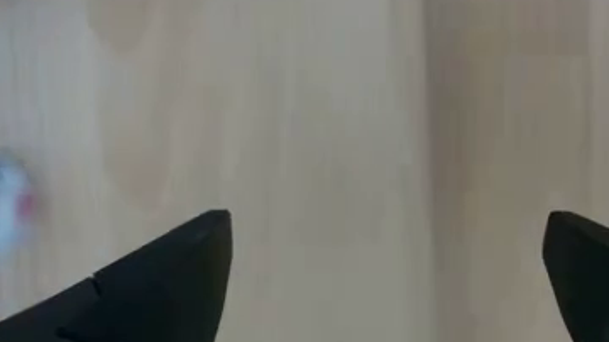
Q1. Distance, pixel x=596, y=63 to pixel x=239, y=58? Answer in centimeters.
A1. 12.0 cm

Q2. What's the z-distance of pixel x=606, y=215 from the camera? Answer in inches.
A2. 7.4 in

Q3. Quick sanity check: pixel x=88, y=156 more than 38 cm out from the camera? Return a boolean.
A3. false

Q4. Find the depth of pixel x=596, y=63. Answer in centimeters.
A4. 17.9 cm

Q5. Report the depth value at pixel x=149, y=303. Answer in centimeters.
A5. 7.5 cm

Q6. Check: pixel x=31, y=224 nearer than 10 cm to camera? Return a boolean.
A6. false

